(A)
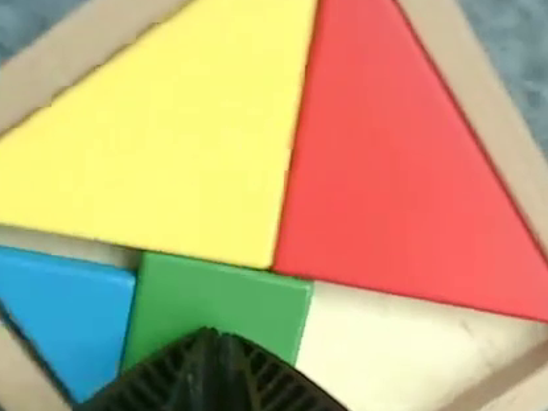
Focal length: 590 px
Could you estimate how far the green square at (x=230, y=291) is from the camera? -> 4.7 inches
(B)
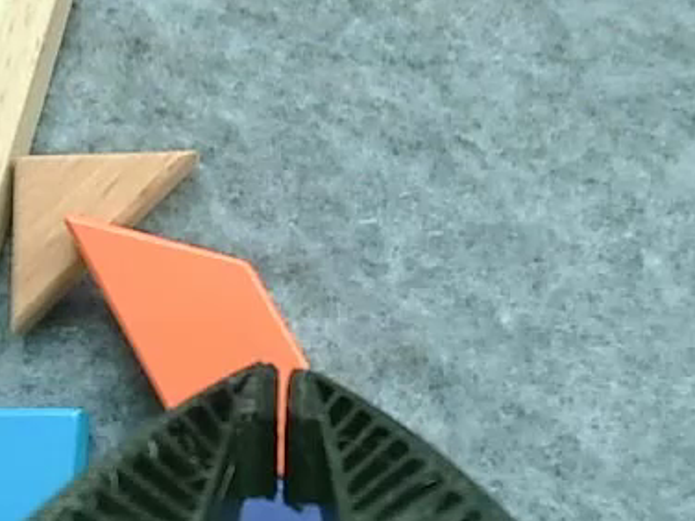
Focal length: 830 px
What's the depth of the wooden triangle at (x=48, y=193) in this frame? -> 6.3 inches
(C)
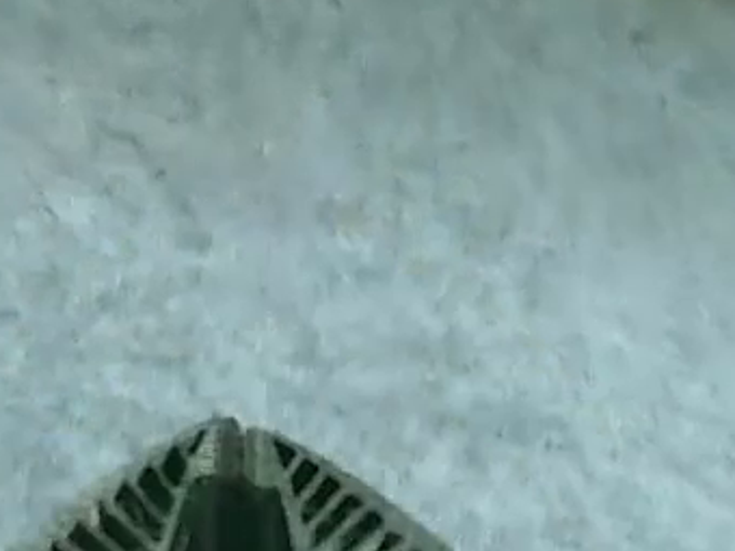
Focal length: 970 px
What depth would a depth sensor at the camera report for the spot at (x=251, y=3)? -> 11.7 inches
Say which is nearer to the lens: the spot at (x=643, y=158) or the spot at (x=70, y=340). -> the spot at (x=70, y=340)
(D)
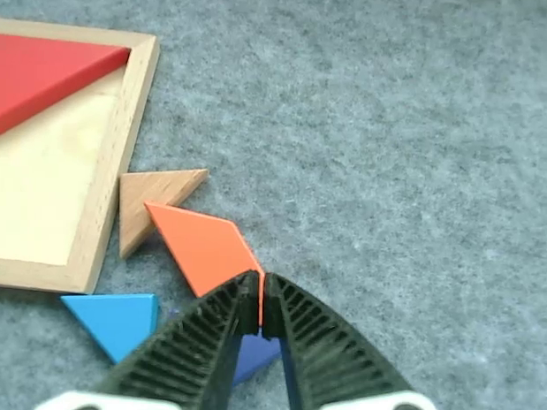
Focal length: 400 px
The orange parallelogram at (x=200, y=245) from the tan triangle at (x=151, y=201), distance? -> 1.1 inches
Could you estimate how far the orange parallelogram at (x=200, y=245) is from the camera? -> 5.8 inches
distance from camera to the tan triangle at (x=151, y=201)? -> 6.2 inches
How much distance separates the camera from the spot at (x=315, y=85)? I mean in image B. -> 7.1 inches
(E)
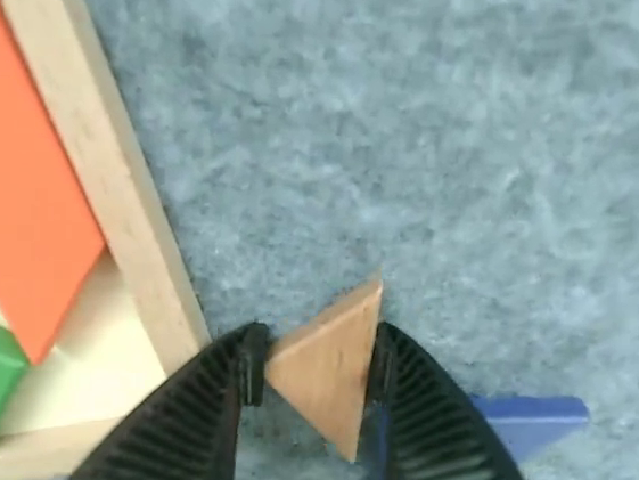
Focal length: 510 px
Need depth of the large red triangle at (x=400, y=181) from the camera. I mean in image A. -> 4.7 inches
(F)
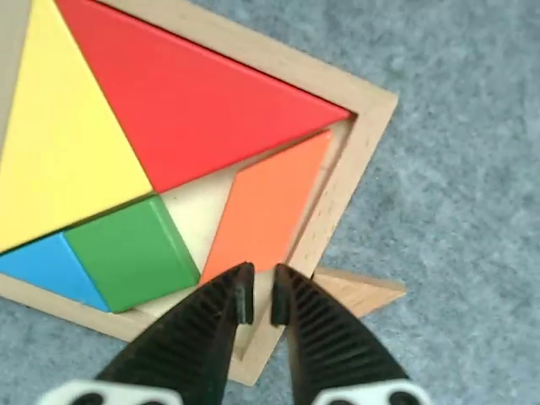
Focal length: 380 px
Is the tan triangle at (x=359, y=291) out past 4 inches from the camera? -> yes
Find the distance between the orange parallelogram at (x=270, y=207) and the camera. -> 5.2 inches
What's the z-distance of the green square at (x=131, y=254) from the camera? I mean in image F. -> 5.4 inches
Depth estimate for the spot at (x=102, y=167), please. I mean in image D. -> 6.5 inches
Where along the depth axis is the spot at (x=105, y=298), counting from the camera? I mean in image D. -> 5.8 inches
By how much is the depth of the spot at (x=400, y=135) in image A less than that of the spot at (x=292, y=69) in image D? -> 3.1 inches
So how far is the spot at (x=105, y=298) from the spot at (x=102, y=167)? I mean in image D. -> 2.1 inches
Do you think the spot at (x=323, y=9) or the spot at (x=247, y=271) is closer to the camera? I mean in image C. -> the spot at (x=247, y=271)
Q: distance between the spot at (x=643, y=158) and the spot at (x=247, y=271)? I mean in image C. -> 5.4 inches
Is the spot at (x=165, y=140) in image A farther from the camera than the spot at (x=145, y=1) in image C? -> no
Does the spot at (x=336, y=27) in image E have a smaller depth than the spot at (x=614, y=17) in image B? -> yes
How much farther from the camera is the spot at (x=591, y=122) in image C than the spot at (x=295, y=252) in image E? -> 7.8 inches
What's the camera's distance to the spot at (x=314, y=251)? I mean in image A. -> 4.7 inches
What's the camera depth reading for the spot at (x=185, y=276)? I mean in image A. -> 4.7 inches
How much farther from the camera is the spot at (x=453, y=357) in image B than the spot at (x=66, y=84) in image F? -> 1.6 inches
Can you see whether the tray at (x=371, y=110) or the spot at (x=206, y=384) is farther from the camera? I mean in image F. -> the tray at (x=371, y=110)
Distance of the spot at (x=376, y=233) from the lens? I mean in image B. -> 6.7 inches
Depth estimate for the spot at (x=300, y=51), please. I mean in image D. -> 7.9 inches
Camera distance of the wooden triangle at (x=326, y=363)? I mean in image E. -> 4.4 inches
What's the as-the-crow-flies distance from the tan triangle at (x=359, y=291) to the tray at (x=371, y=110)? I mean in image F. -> 2.5 inches
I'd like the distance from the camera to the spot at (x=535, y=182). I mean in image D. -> 7.0 inches
